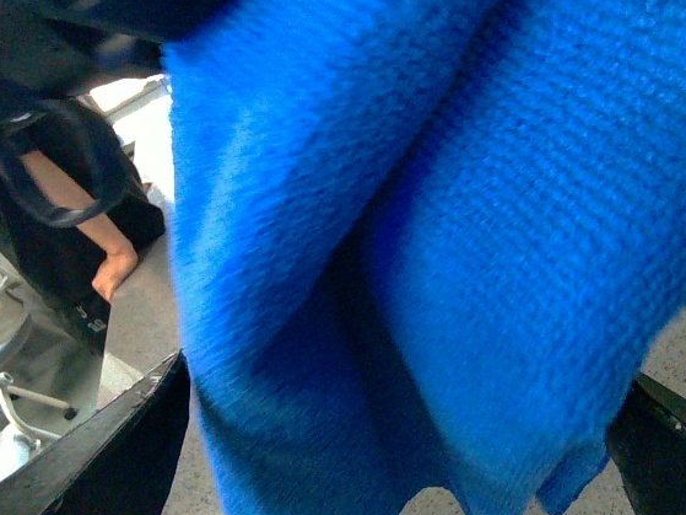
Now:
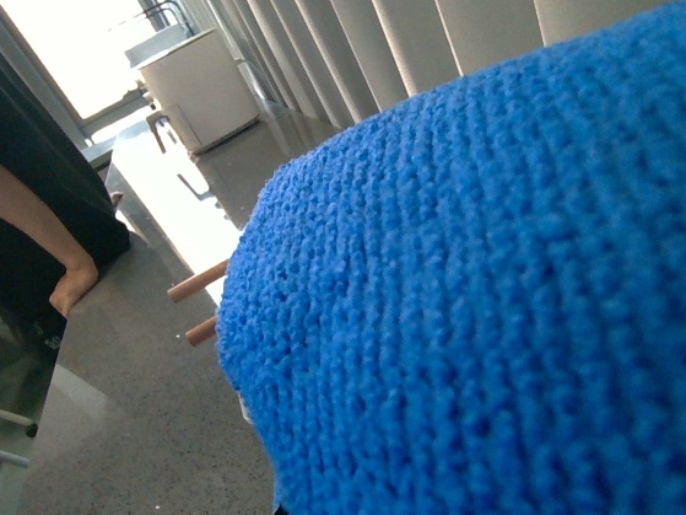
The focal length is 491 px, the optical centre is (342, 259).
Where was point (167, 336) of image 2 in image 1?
hidden
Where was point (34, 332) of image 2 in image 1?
[78, 316]
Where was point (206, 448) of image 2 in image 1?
hidden
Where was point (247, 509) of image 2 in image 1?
hidden
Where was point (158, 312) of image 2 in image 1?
hidden
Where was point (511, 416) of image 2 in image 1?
moved
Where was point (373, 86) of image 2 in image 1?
hidden
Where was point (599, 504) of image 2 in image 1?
moved
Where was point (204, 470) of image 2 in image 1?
hidden
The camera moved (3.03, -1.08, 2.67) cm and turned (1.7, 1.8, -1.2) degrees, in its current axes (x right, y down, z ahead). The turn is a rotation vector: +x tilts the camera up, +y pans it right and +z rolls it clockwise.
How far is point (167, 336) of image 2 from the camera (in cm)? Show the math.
Match in image 1: hidden, so can't triangulate
Estimated depth ≈ 69.2 cm
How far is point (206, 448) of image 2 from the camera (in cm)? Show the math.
Match in image 1: hidden, so can't triangulate
Estimated depth ≈ 47.5 cm
